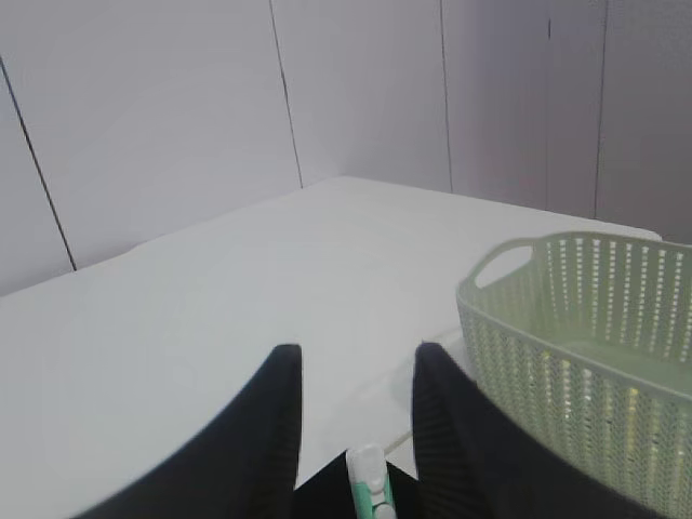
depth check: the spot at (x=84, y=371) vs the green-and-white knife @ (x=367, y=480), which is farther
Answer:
The spot at (x=84, y=371), by depth.
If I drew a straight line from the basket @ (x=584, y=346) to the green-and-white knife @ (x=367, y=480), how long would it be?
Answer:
They're about 0.290 m apart.
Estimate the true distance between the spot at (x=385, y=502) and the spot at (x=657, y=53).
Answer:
It's about 1.384 m.
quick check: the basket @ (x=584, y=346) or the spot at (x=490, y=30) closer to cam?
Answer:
That would be the basket @ (x=584, y=346).
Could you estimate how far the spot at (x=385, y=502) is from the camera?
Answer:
I'd estimate 0.200 m.
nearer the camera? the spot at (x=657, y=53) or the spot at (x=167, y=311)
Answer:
That's the spot at (x=167, y=311).
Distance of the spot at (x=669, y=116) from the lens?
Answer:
I'd say 1.294 m.
